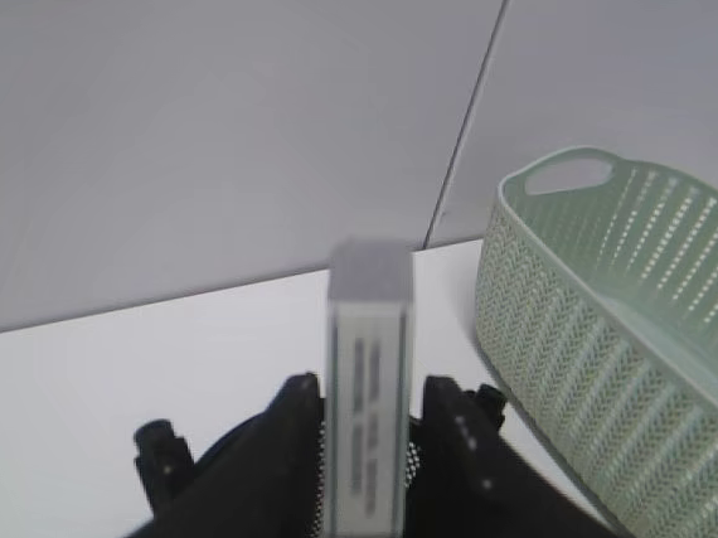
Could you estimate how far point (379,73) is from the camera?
30.2 centimeters
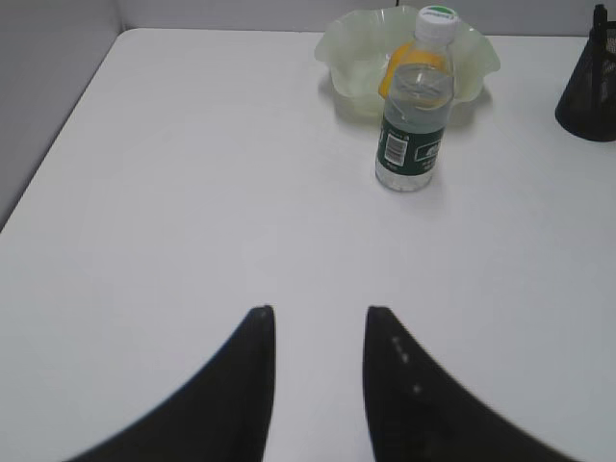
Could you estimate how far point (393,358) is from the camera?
9.1 centimeters
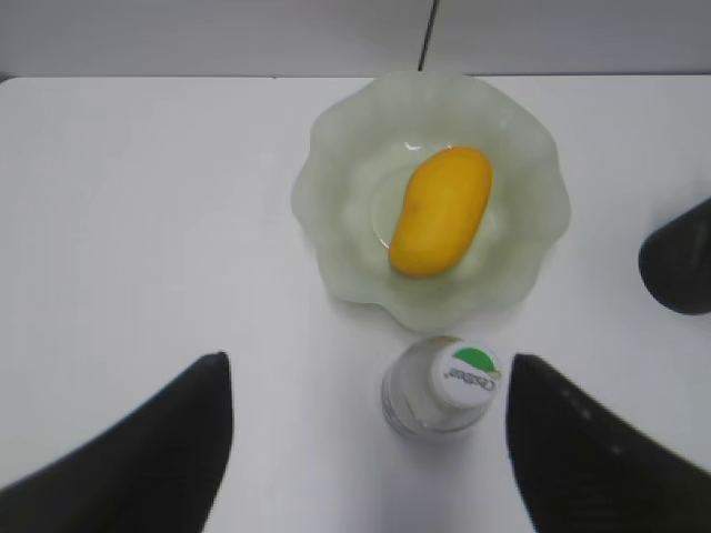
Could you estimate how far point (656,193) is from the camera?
47.8 centimeters
